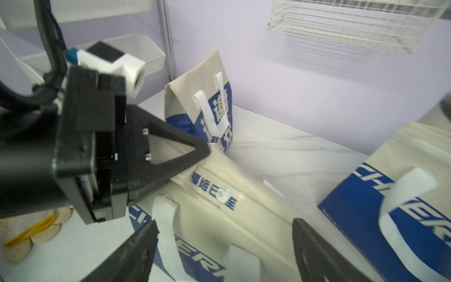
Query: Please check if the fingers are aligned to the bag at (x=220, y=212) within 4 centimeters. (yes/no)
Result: yes
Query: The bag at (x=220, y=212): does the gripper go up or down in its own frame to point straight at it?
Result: down
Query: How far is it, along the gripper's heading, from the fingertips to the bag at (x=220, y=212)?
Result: ~3.3 centimeters
